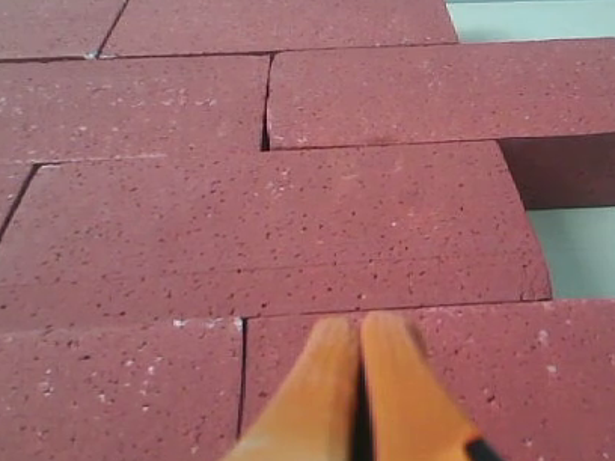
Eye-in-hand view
Give the pixel coordinates of a brick. Answer: (612, 399)
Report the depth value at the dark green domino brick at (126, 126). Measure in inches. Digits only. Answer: No dark green domino brick in this image
